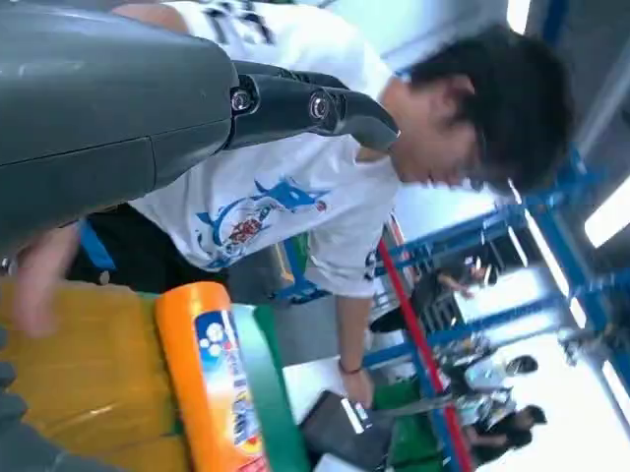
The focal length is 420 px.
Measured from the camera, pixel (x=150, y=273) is 69 centimetres away.
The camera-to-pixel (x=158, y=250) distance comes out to 73 centimetres.
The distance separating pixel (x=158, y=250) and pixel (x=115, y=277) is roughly 10 centimetres.
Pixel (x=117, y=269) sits 64 centimetres from the camera.
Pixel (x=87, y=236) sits 62 centimetres from the camera.
